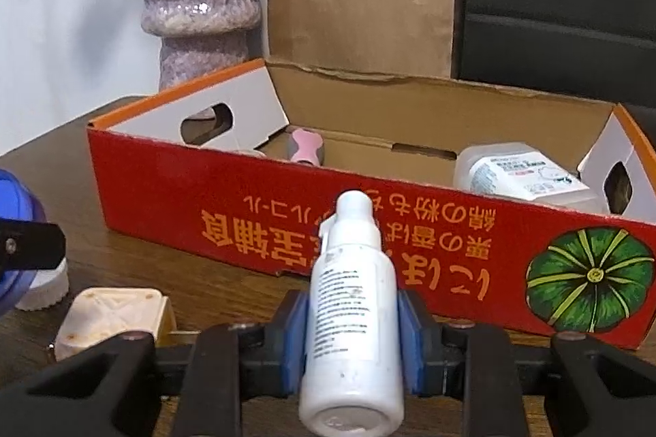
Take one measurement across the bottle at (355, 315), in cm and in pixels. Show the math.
Actual size ≈ 2.3 cm
Opposite edges: (308, 315), (397, 315)
Apparent size = 397 − 308 = 89 px
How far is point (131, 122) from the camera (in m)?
0.302
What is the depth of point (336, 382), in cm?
10.6
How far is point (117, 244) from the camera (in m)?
0.285
